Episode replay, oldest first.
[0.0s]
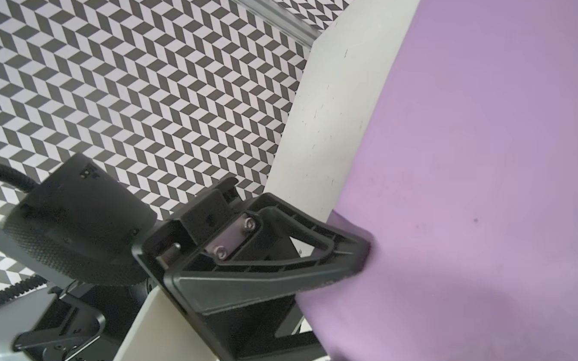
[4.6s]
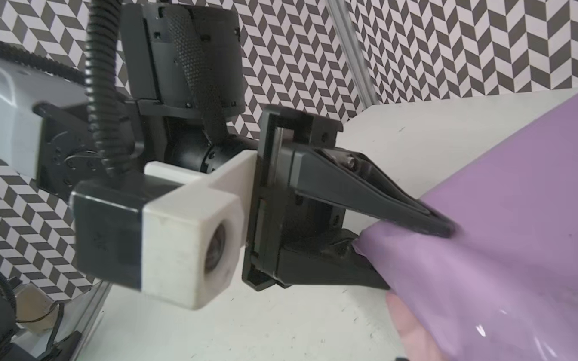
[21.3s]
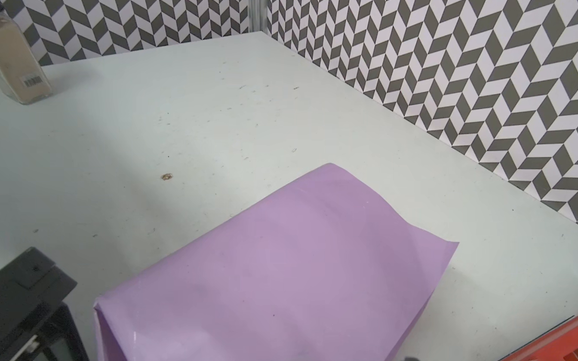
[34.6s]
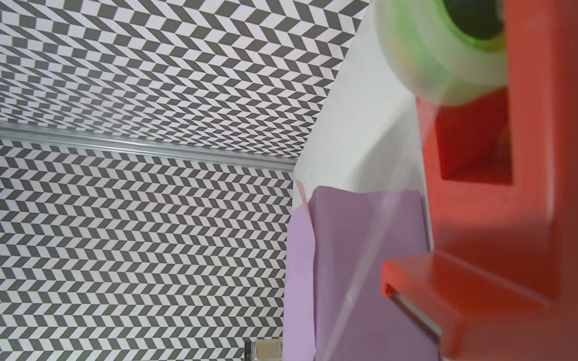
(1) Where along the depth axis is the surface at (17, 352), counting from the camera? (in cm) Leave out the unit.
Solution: 66.9
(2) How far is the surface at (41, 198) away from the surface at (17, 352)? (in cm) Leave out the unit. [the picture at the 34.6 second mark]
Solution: 33.7
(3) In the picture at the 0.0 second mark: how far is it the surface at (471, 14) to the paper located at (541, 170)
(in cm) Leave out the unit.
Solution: 5.5
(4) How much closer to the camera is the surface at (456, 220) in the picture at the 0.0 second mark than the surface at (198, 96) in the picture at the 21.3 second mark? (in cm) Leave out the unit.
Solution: 44.8
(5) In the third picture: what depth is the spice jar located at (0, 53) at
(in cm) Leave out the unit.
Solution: 40.3
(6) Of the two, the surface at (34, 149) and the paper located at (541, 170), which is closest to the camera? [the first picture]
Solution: paper located at (541, 170)
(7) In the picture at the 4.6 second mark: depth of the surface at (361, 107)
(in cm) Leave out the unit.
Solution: 76.4
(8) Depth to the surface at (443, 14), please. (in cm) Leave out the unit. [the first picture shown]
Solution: 10.0
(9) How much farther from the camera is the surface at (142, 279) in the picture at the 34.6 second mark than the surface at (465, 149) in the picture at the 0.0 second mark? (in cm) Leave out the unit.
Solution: 67.8
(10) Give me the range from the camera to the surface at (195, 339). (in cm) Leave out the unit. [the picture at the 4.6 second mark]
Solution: 27.2
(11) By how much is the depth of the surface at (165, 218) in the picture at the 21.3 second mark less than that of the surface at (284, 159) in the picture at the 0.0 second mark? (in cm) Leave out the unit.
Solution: 28.7
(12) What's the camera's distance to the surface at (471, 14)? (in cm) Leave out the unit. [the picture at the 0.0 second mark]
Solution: 8.9
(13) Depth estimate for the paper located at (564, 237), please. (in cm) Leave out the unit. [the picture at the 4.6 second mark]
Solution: 10.5
